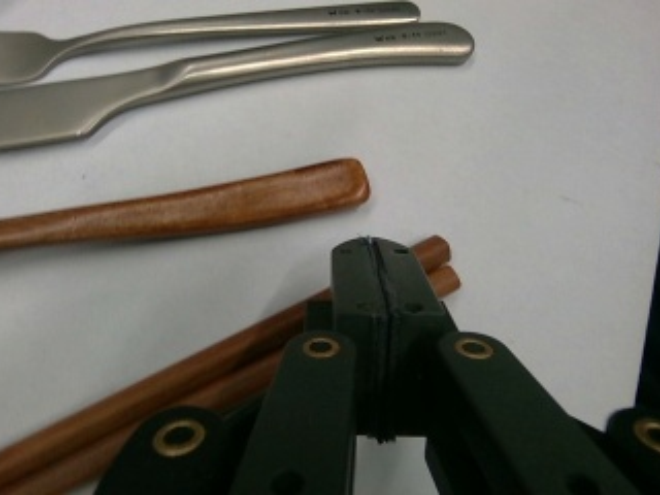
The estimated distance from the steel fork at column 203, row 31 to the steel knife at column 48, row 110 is 56 mm.
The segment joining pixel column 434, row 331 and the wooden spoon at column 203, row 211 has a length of 71 mm.
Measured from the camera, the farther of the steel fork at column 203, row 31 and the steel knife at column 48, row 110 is the steel fork.
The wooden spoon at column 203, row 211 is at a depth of 120 mm.
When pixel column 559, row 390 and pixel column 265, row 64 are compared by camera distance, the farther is pixel column 265, row 64.
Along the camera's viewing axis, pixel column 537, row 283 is 129 mm out.
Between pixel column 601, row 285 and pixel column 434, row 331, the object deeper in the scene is pixel column 601, row 285.
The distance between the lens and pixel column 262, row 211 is 122 mm.
